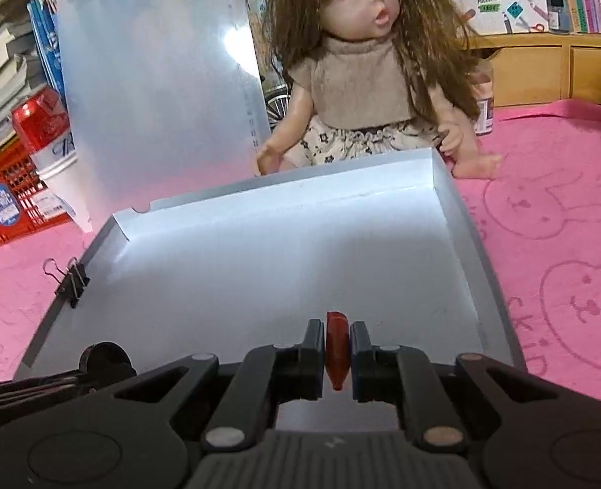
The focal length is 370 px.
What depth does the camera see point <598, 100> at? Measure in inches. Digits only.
12.2
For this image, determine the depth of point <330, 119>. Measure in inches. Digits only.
13.0
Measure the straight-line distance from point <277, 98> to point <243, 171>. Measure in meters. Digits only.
0.080
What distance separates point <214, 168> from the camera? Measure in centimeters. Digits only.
35.5
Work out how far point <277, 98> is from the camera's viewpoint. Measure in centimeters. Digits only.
35.0
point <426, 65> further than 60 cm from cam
no
